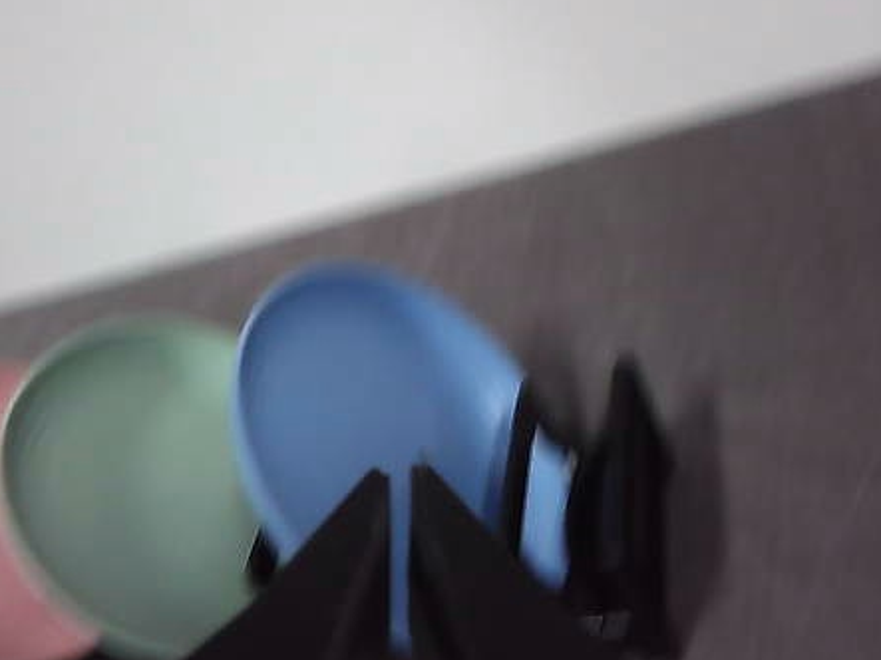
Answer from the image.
1. Is it a move to the right to line the TCP up with the green plate at (130, 519)? (yes/no)
No
2. In gripper-forward terms, how far away is the blue plate at (368, 374) from the tips, in inches? Number only.
12.0
3. Within 2 inches, is the end effector aimed at the blue plate at (368, 374)? (yes/no)
No
4. How far must you still advance to be level with the green plate at (130, 519), in inches? Number only.
11.1
